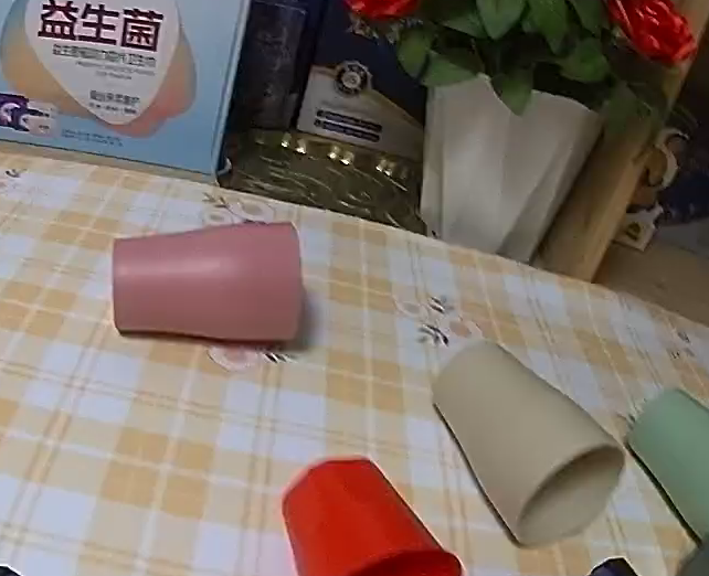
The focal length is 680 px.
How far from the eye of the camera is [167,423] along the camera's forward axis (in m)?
0.337

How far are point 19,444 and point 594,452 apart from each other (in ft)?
0.973

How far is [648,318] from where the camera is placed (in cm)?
61.6

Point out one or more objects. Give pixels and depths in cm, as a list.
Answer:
- red cup (364, 555): 23.2 cm

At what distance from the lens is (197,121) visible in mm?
637

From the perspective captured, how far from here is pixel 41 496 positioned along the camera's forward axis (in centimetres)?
27.4

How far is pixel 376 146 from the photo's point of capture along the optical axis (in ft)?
2.770

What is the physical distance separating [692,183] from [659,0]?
0.478 m

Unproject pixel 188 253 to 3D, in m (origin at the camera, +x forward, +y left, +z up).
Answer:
(0.370, 0.092, 0.020)

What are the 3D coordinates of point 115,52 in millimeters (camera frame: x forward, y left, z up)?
(592, 221, 229)

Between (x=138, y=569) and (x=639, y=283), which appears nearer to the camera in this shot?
(x=138, y=569)

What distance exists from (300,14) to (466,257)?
0.332 metres

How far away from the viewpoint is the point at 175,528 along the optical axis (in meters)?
0.284

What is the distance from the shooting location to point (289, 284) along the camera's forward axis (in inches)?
14.79

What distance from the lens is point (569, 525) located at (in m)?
0.344

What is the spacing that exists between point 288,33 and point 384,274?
34.6cm

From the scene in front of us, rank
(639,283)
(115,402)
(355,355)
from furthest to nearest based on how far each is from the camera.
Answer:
(639,283) > (355,355) > (115,402)

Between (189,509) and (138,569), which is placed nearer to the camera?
(138,569)
